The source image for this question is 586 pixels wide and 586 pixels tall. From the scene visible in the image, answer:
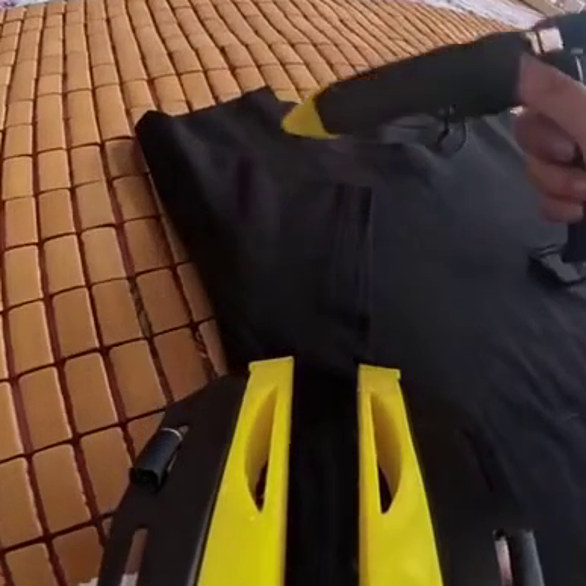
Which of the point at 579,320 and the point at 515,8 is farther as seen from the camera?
the point at 515,8

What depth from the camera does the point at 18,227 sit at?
0.231 metres

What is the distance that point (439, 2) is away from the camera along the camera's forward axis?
2.097 feet

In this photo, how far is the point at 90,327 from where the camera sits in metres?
0.207

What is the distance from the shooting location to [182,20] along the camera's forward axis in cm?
41.2

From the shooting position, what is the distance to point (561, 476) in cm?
20.6

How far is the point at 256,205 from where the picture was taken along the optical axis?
0.269m

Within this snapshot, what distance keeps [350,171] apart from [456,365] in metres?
0.160

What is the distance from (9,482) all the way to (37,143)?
9.04 inches

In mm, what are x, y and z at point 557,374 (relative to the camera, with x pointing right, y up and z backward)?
(175, -50, -244)

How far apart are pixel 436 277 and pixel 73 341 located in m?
0.218

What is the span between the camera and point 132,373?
0.199m

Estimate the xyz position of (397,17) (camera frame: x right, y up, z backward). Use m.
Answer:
(0.136, 0.394, -0.531)

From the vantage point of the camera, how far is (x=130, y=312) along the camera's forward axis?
217mm

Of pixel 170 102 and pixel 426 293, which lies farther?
pixel 170 102

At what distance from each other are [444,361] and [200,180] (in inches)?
7.29

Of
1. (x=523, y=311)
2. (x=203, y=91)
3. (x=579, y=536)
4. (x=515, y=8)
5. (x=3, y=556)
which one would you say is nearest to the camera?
(x=3, y=556)

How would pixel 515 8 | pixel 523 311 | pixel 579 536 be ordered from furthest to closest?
pixel 515 8, pixel 523 311, pixel 579 536

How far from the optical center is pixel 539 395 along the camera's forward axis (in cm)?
23.3

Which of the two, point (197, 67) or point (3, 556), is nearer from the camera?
point (3, 556)

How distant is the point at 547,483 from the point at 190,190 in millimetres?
279

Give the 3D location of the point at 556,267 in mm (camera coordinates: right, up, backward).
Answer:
(203, 26, -293)

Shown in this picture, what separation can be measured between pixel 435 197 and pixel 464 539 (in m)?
0.285
